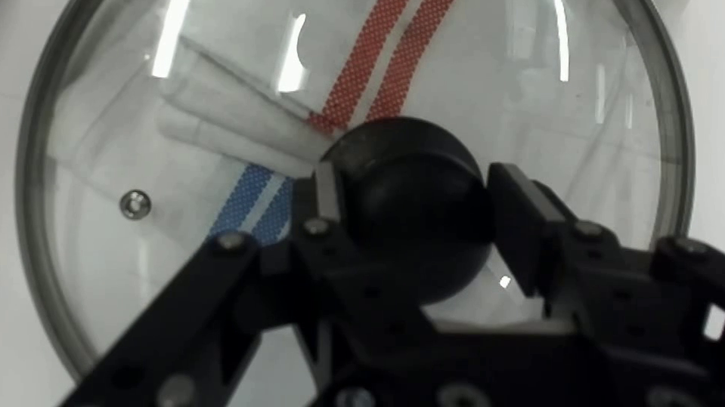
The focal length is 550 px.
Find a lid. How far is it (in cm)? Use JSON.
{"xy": [322, 0], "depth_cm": 18.1}
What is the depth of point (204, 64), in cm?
18.0
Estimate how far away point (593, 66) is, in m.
0.201
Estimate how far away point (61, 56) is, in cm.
19.4
